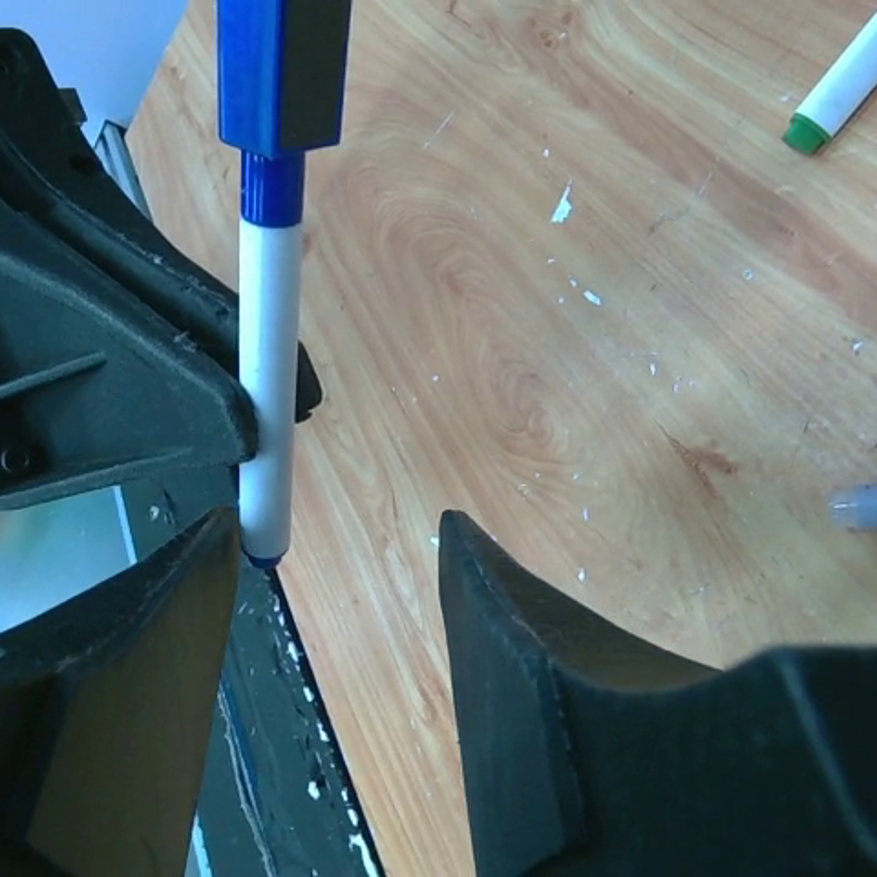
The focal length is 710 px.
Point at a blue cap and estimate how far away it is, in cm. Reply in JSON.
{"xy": [282, 46], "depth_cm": 8.2}
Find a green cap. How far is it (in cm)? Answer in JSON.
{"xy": [804, 136], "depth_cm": 20.9}
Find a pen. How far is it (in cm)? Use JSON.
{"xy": [834, 105], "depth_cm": 20.2}
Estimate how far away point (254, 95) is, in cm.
8.6
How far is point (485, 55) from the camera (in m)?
0.324
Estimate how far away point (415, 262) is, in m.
0.336
